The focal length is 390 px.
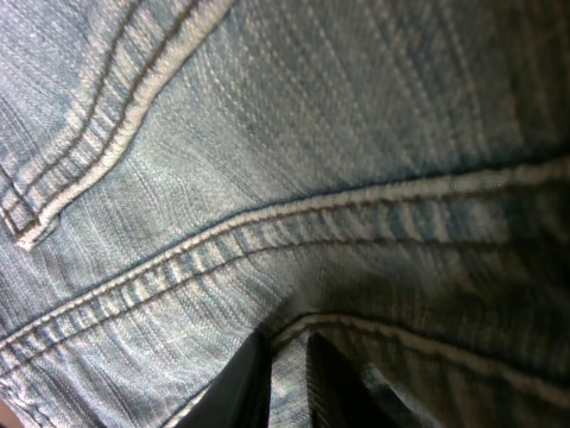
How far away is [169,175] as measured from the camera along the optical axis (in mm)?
102

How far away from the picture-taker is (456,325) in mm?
84

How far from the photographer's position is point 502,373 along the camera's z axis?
0.262 feet

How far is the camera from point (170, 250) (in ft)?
0.358

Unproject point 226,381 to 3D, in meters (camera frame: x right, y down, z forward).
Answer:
(-0.010, 0.029, 0.068)

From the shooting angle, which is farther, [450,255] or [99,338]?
[99,338]

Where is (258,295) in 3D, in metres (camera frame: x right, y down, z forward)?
(-0.007, 0.021, 0.101)

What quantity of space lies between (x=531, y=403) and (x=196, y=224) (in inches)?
3.37

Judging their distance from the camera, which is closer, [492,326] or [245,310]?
[492,326]

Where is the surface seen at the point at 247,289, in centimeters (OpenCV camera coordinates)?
(-1.0, 2.0, 10.2)

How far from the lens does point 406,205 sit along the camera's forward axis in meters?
0.076

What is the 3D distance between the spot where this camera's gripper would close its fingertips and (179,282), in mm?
38

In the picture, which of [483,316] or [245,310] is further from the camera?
[245,310]

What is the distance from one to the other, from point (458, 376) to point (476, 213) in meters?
0.038

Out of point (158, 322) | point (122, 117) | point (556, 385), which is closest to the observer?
point (556, 385)

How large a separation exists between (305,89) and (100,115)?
5.9 centimetres

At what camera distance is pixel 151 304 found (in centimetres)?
12.0

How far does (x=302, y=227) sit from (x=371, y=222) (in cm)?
1.6

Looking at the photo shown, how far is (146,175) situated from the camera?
10.4cm

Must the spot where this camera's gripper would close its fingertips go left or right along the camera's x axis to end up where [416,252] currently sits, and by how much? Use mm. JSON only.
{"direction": "right", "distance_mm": 27}

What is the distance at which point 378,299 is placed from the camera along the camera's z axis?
8.9 cm

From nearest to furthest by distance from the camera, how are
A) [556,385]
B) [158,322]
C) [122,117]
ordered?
[556,385] < [122,117] < [158,322]

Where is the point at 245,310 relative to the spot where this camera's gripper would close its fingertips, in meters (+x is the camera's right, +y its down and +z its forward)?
(-0.011, -0.008, 0.010)

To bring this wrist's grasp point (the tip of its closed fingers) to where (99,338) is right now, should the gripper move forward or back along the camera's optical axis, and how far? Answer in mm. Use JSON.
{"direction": "forward", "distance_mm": 44}

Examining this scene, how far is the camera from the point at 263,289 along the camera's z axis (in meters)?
0.100

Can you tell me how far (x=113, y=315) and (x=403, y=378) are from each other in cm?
9.6
